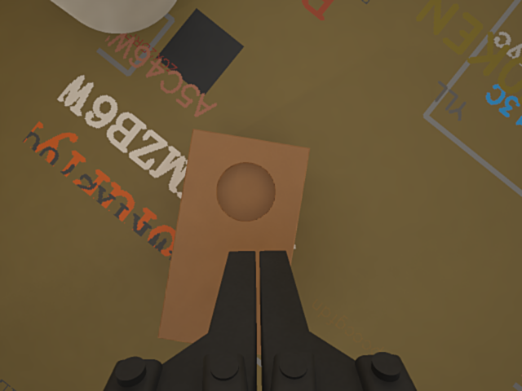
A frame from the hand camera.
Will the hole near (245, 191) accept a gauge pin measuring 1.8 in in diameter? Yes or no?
no
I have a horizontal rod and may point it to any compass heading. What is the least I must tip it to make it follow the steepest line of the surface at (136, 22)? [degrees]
about 83 degrees
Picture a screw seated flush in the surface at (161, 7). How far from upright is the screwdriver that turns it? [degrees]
about 83 degrees
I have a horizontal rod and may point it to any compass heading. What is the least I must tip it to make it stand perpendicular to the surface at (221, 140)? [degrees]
about 90 degrees
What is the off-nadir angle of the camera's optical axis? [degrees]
about 1 degree
